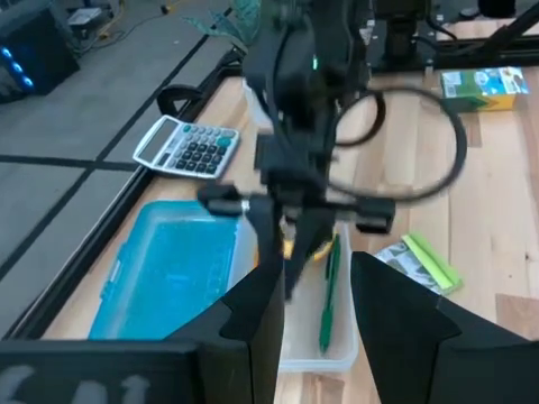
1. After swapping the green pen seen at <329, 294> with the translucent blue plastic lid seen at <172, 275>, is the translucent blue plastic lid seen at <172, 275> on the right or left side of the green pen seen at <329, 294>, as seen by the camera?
Right
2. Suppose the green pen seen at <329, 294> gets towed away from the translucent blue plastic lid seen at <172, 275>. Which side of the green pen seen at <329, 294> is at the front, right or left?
Right
